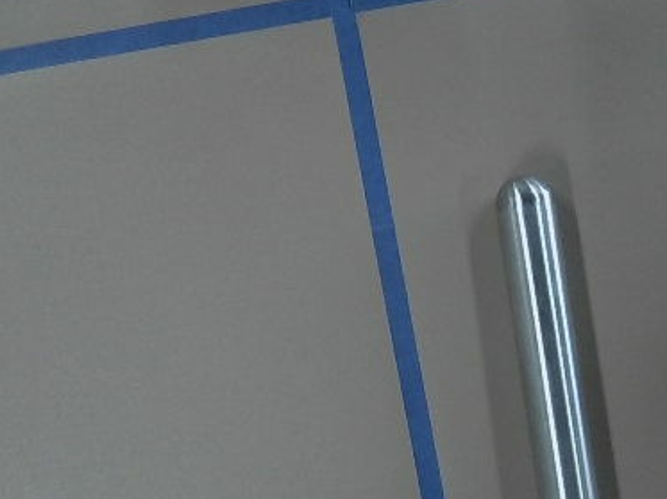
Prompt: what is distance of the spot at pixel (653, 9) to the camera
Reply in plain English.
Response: In camera coordinates, the spot at pixel (653, 9) has a depth of 0.345 m.

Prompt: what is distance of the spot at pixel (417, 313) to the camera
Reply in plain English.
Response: In camera coordinates, the spot at pixel (417, 313) has a depth of 0.349 m.

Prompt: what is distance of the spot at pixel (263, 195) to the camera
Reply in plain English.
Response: In camera coordinates, the spot at pixel (263, 195) has a depth of 0.351 m.

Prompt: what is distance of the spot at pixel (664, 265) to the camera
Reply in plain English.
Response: In camera coordinates, the spot at pixel (664, 265) has a depth of 0.345 m.

